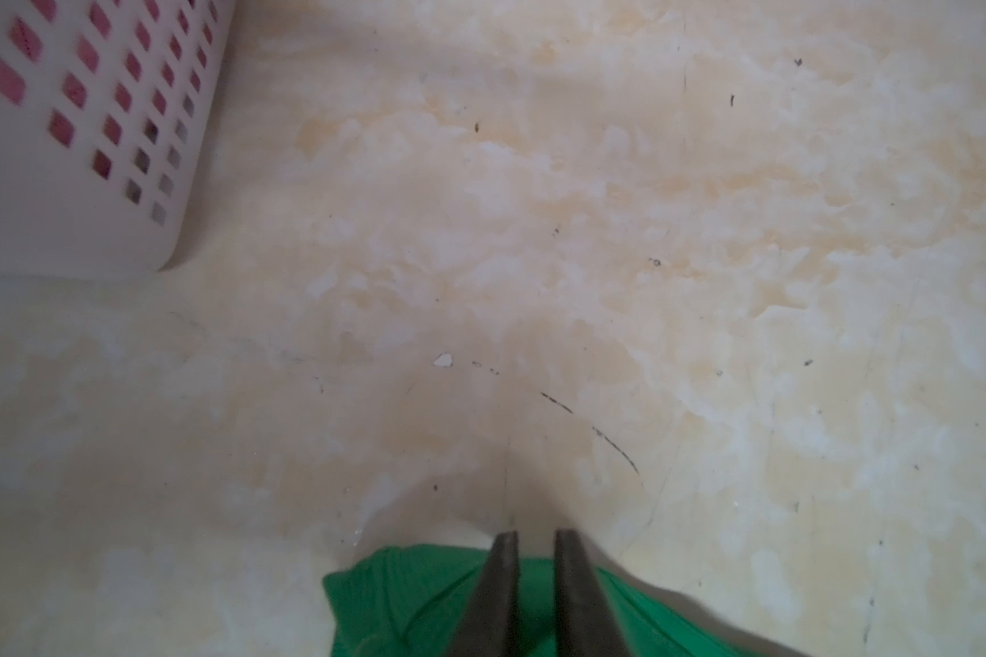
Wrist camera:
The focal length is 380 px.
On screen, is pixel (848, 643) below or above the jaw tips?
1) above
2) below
2
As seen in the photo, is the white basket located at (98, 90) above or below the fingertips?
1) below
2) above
2
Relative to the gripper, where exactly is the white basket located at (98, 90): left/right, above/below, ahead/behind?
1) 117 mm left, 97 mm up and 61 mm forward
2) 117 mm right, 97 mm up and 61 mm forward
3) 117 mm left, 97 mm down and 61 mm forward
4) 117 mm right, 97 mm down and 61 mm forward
1
